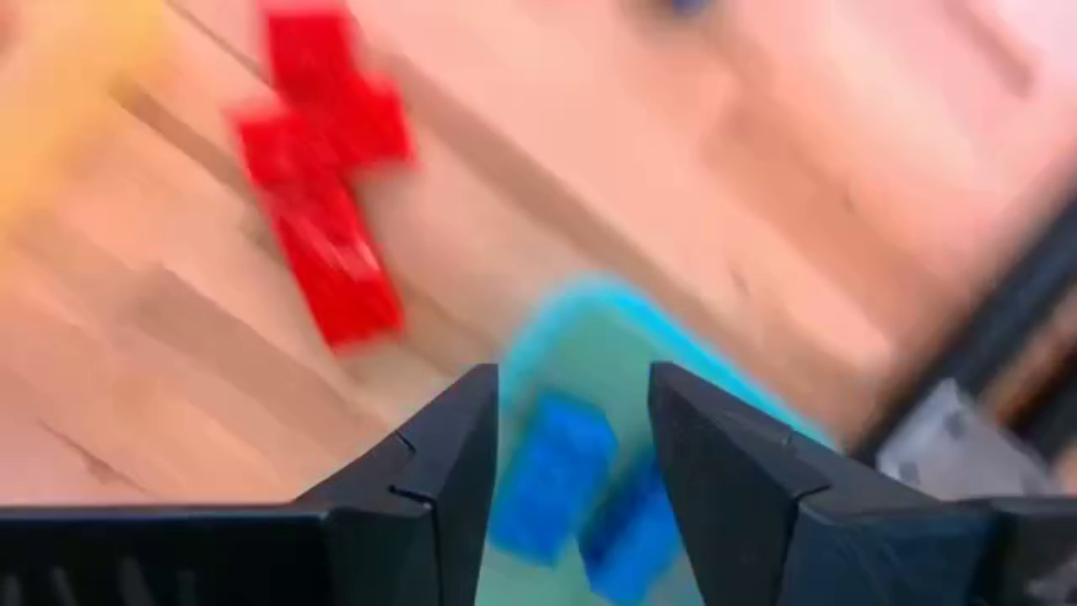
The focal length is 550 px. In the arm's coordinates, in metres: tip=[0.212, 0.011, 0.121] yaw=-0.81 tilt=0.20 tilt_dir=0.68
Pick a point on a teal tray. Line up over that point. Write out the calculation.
Teal tray: pixel (596, 335)
Going straight down, the gripper lands at: (555, 293)
Error right in the picture: about 0.018 m
Error up in the picture: about -0.019 m
Picture right, in the arm's axes = (cos(yaw), sin(yaw)) = (cos(-0.81), sin(-0.81)) = (0.689, -0.724)
Picture up, in the arm's axes = (-sin(yaw), cos(yaw)) = (0.724, 0.689)
Move = error right * picture right + error up * picture up = 0.018 * (0.689, -0.724) + (-0.019) * (0.724, 0.689) = (-0.001, -0.026) m
New position = tip + move = (0.212, 0.011) + (-0.001, -0.026) = (0.211, -0.015) m
Distance to move = sqrt((-0.001)^2 + (-0.026)^2) = 0.026 m
Already lined up (within 0.02 m)? 0.026 >= 0.02, so no
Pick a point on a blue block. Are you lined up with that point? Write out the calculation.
Blue block: pixel (559, 468)
Going straight down, the gripper lands at: (555, 293)
Error right in the picture: about 0.001 m
Error up in the picture: about -0.073 m
Picture right, in the arm's axes = (cos(yaw), sin(yaw)) = (cos(-0.81), sin(-0.81)) = (0.689, -0.724)
Picture up, in the arm's axes = (-sin(yaw), cos(yaw)) = (0.724, 0.689)
Move = error right * picture right + error up * picture up = 0.001 * (0.689, -0.724) + (-0.073) * (0.724, 0.689) = (-0.052, -0.051) m
New position = tip + move = (0.212, 0.011) + (-0.052, -0.051) = (0.160, -0.040) m
Distance to move = sqrt((-0.052)^2 + (-0.051)^2) = 0.073 m
Lined up (within 0.02 m)? 0.073 >= 0.02, so no
